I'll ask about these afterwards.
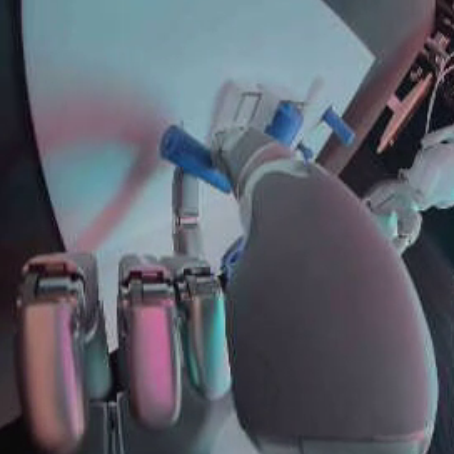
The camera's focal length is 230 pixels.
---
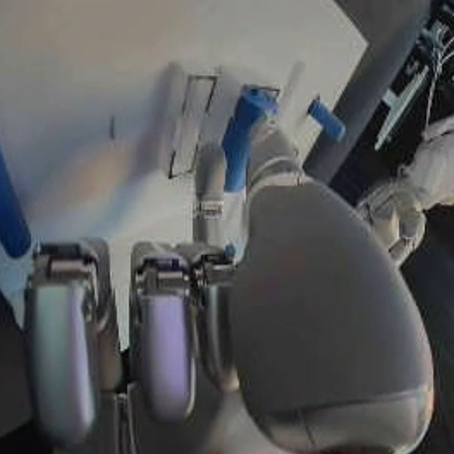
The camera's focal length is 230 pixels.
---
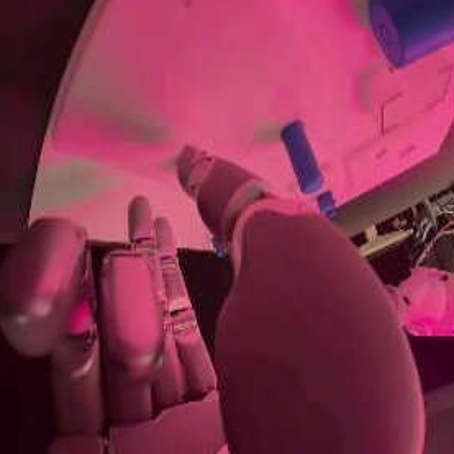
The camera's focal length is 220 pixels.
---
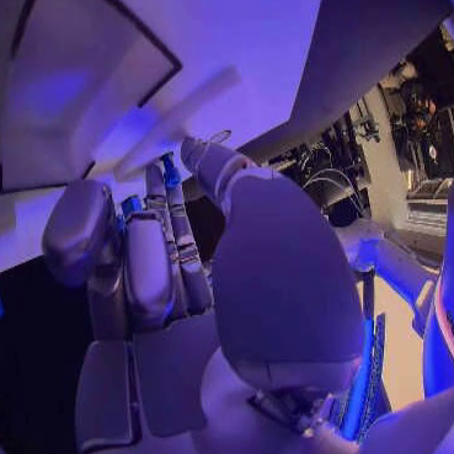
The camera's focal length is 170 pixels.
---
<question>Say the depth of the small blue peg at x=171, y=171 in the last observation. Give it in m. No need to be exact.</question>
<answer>It's 0.12 m away.</answer>
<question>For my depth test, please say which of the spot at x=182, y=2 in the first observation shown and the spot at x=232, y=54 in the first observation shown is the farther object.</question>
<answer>It's the spot at x=232, y=54 in the first observation shown.</answer>
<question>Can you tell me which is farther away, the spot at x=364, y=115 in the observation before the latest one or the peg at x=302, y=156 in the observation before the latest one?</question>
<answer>Looks like the spot at x=364, y=115 in the observation before the latest one.</answer>
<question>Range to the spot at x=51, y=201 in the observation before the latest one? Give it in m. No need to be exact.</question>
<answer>0.13 m.</answer>
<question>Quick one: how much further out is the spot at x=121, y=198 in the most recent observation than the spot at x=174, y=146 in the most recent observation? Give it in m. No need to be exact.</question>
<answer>My estimate is 0.04 m.</answer>
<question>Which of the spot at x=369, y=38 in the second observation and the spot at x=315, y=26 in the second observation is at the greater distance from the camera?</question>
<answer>I'd go with the spot at x=369, y=38 in the second observation.</answer>
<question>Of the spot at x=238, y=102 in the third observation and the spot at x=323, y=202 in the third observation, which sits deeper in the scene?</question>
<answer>The spot at x=323, y=202 in the third observation is deeper.</answer>
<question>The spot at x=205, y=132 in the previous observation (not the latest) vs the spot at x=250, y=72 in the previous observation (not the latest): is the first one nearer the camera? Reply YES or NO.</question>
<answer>NO</answer>
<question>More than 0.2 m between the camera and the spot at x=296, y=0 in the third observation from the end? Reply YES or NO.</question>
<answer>NO</answer>
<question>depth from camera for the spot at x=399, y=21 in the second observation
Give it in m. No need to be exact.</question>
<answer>It's roughly 0.26 m from the lens.</answer>
